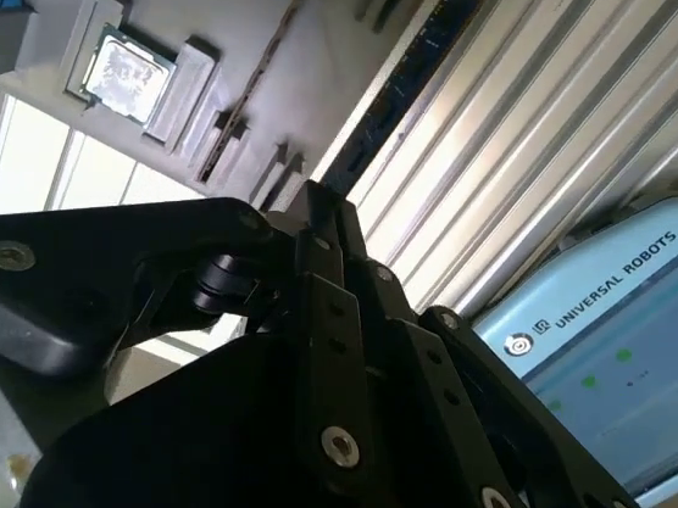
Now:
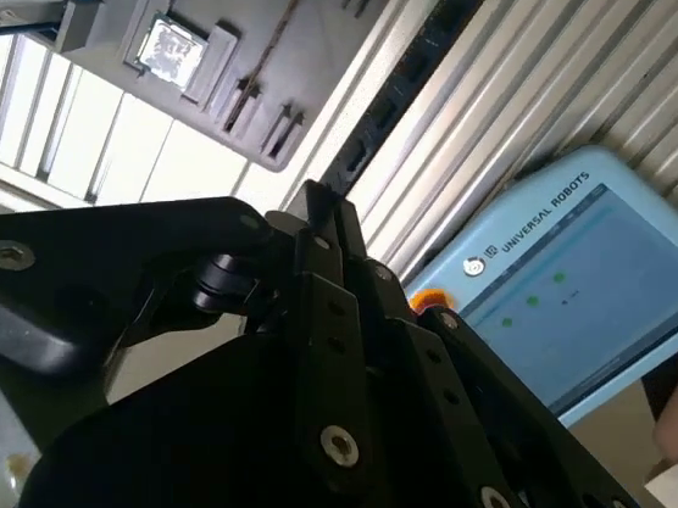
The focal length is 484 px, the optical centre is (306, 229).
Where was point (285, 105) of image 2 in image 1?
[280, 144]
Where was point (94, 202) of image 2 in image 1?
hidden
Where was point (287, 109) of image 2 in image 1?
[282, 149]
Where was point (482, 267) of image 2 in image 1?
[528, 345]
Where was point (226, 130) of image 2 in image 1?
[201, 181]
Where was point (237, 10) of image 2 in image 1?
[213, 23]
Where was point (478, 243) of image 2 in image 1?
[525, 316]
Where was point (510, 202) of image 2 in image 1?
[569, 268]
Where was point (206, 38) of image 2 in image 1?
[173, 60]
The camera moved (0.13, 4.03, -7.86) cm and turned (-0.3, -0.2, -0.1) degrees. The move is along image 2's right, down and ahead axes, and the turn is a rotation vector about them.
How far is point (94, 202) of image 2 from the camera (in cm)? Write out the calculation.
In image 1: hidden, so can't triangulate
Depth by eye ~ 38.5 cm
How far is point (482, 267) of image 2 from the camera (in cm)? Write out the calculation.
In image 1: (528, 345)
Lens distortion: small
With the camera's turn undone = (528, 345) rotated by (0.3, 0.2, 0.1) degrees = (530, 343)
Shift in y = 343 - 267 = 76 px
Pixels from centre = 343 - 229 = 114 px
Depth = (focal length * move down - pixels from centre * move ahead) / shift = (484 * 4.03 - 114 * (-7.86)) / 76 = (1950.52 - (-896.04)) / 76 = 2846.56 / 76 = 37.5 cm
